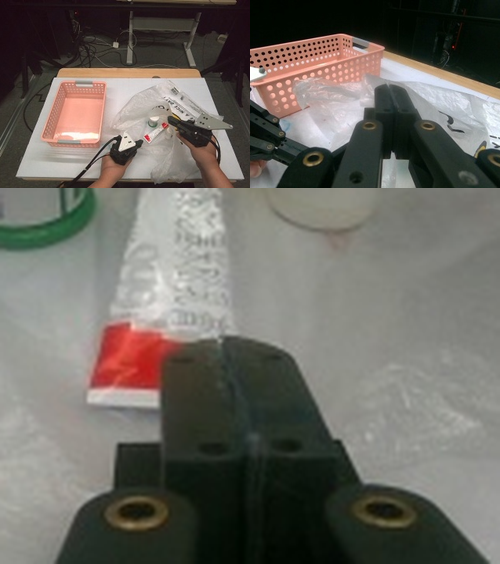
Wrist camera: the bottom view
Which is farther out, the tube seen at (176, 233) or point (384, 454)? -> The tube seen at (176, 233)
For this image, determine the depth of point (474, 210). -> 22.3cm
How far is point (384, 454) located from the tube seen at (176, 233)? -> 7.6cm
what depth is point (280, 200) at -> 20.5cm
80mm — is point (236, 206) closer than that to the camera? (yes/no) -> No
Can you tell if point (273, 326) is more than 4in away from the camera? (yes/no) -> Yes
